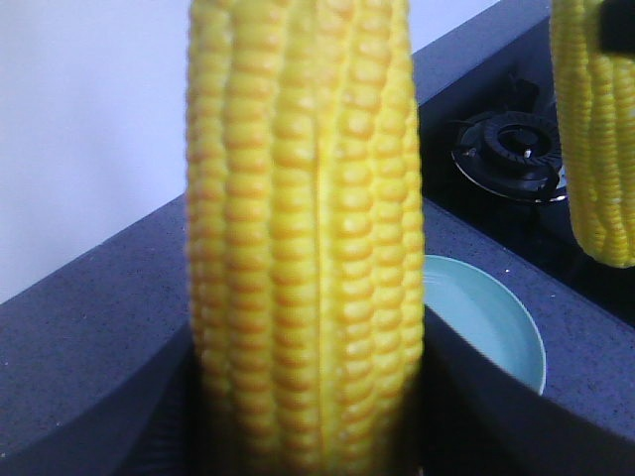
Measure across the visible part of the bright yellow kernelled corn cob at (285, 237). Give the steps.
Physical size: about 4.7 cm
Edges: (189, 237), (424, 237)
Size in the image = 424 - 189 = 235 px
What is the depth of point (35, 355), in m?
0.443
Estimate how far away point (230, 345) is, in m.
0.090
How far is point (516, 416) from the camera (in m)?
0.073
